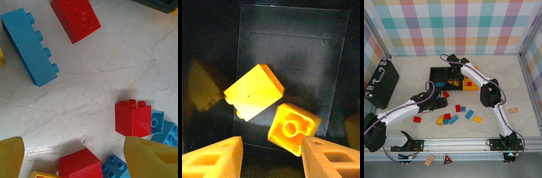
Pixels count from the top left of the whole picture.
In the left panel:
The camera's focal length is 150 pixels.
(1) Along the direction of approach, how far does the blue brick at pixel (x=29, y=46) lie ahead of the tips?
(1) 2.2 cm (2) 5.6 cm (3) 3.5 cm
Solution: (2)
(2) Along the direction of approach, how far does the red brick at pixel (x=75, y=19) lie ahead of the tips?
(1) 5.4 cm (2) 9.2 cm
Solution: (2)
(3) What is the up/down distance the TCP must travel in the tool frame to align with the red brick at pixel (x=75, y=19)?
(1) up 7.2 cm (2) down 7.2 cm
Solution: (1)
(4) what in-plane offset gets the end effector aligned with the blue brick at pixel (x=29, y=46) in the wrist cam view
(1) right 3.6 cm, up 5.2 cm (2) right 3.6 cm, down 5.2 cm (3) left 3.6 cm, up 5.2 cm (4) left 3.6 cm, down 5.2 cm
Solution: (3)
